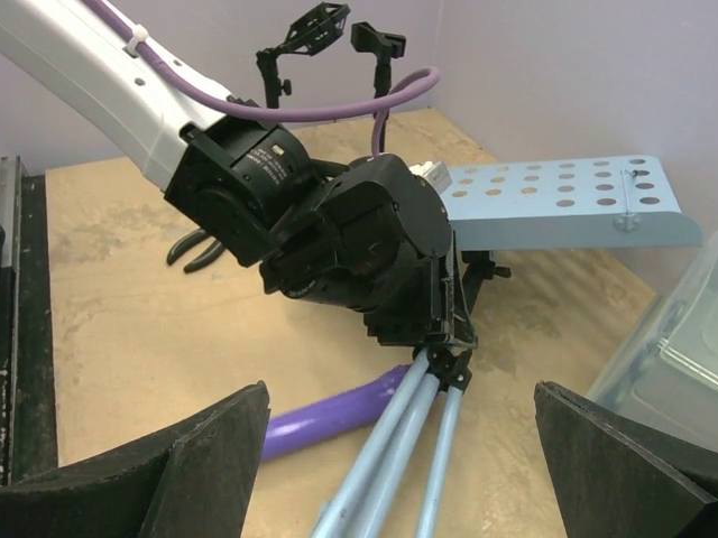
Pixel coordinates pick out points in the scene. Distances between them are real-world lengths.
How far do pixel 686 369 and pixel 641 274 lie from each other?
0.41 metres

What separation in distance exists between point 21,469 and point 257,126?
38.3 centimetres

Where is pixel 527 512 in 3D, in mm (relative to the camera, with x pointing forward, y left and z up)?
(414, -150, -216)

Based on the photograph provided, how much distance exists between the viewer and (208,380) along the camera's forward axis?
0.52m

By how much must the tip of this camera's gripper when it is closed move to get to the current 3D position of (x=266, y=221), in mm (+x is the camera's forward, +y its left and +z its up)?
(153, 67, 66)

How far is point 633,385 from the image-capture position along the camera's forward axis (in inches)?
12.58

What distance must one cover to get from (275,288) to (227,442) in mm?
230

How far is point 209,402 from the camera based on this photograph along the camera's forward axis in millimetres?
498

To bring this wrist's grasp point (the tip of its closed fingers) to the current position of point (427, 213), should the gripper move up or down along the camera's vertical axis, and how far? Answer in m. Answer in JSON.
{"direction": "up", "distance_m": 0.072}

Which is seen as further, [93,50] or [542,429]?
[93,50]

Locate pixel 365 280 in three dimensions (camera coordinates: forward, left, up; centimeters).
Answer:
(32.5, -0.5, -0.8)

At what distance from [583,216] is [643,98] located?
0.30m

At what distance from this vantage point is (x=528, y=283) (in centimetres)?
63.2

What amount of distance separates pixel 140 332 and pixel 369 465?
0.34 meters

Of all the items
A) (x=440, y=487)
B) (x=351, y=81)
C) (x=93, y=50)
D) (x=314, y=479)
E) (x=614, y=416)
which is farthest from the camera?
(x=351, y=81)

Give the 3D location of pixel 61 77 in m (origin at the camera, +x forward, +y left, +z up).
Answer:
(0.294, 0.168, 0.109)

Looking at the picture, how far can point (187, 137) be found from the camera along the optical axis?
0.947ft

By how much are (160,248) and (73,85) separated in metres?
0.39

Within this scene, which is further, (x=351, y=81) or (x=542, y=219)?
(x=351, y=81)

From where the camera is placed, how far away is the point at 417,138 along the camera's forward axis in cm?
91.7

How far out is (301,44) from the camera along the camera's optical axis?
58.9 centimetres

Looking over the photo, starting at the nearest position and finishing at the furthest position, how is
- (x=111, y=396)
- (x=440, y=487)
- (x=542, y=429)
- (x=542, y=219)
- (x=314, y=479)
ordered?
(x=542, y=429)
(x=440, y=487)
(x=542, y=219)
(x=314, y=479)
(x=111, y=396)

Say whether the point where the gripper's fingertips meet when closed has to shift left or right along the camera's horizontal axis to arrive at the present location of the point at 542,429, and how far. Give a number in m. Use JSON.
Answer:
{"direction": "right", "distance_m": 0.039}

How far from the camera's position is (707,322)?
0.31 m

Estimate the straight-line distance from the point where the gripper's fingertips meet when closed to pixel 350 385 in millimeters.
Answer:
378

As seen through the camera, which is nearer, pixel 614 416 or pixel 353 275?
pixel 614 416

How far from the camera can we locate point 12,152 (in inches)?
31.58
